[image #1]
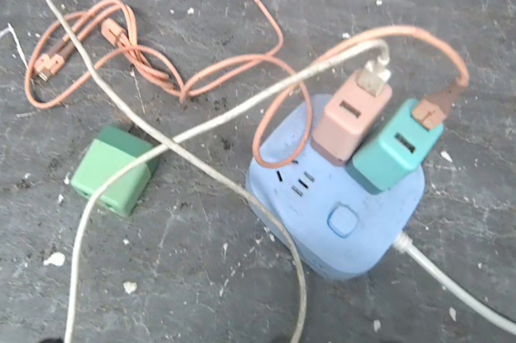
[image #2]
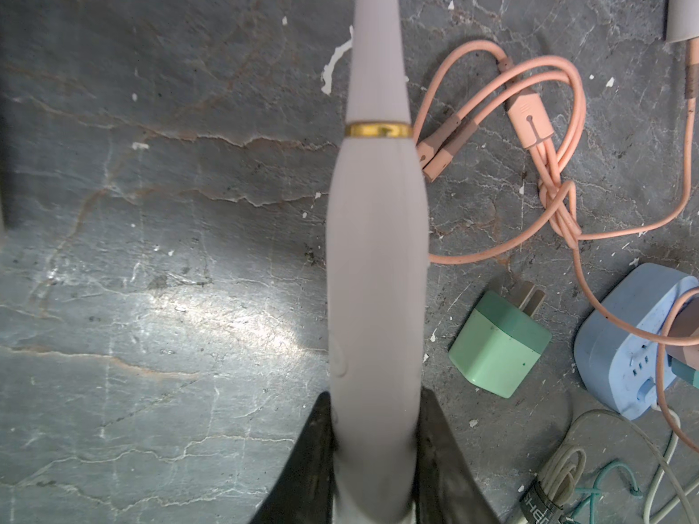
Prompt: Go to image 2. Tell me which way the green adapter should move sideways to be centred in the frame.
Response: Left

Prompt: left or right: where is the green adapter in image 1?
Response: Left

